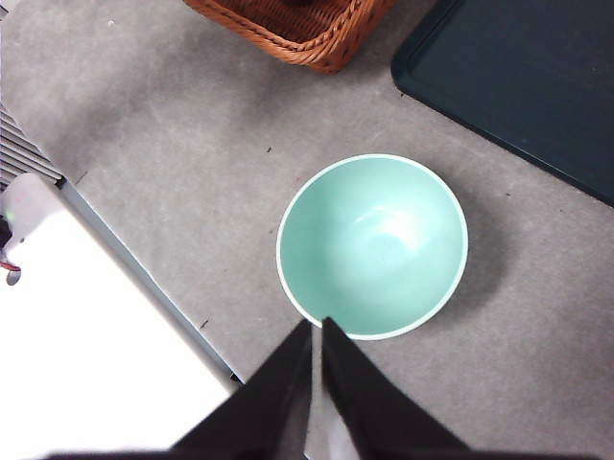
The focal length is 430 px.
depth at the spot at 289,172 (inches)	14.5
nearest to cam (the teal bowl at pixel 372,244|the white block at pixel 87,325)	teal bowl
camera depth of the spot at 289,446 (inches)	3.3
